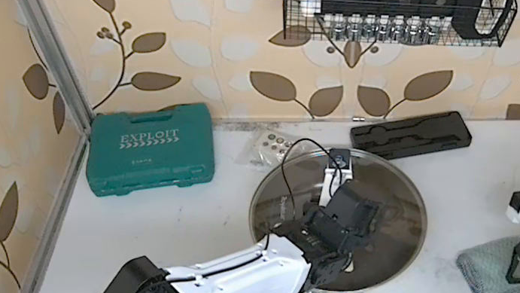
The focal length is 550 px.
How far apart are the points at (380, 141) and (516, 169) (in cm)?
28.8
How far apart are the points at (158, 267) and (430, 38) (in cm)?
59.5
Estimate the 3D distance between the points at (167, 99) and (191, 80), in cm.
7.8
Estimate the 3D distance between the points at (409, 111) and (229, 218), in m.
0.464
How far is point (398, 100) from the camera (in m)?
1.231
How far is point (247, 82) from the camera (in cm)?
118.2
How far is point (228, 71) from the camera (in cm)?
116.4
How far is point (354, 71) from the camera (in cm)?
116.1
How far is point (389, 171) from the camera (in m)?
1.043
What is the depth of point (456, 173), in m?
1.157
